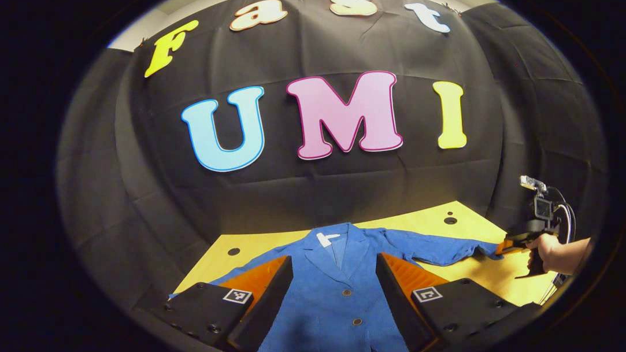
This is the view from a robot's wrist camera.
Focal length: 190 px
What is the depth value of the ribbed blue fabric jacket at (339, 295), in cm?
35.6
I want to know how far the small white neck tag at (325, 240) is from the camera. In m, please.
0.616
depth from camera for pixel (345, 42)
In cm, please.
46.1
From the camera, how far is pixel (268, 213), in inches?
29.8
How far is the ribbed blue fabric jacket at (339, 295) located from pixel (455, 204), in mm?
707
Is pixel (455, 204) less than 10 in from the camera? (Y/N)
N
